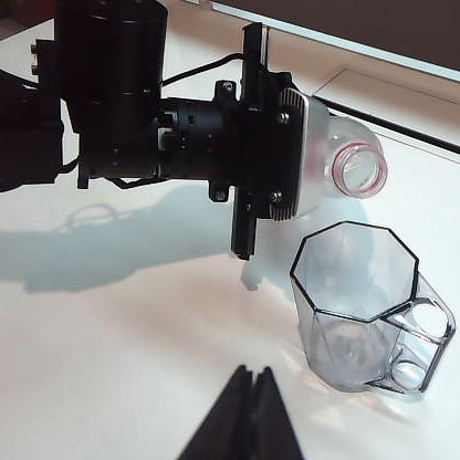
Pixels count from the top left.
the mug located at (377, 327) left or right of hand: right
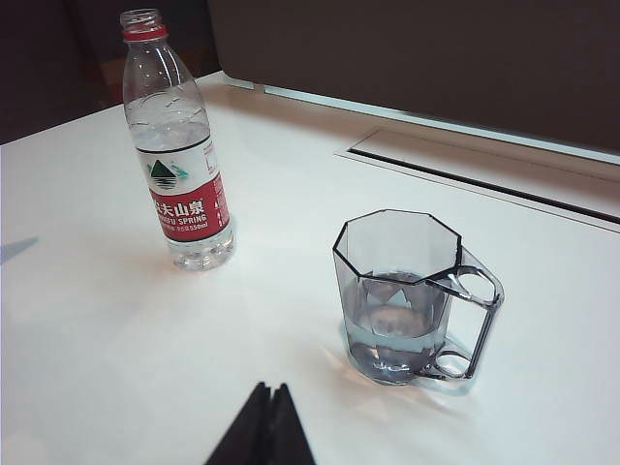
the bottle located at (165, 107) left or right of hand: left
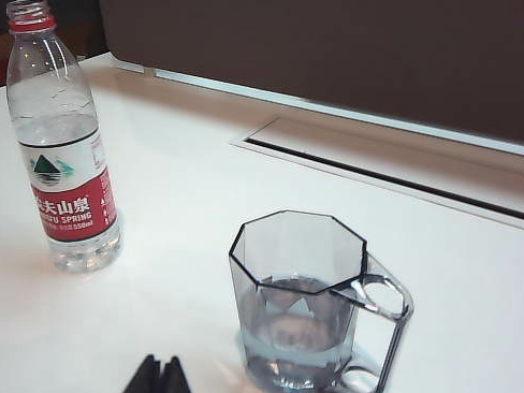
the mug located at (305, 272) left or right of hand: right
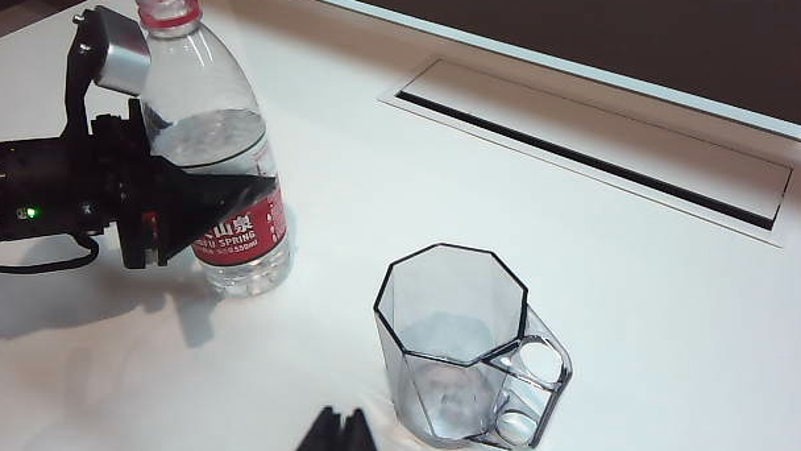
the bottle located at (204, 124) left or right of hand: left
